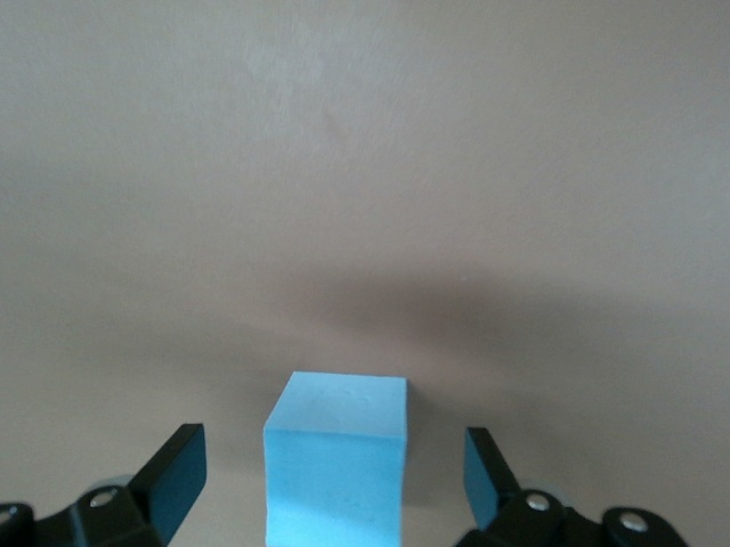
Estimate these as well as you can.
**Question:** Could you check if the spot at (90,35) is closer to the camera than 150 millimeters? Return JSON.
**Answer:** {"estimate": false}

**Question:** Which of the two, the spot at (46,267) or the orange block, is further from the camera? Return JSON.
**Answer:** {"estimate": null}

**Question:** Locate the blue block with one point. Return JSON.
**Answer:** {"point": [339, 429]}

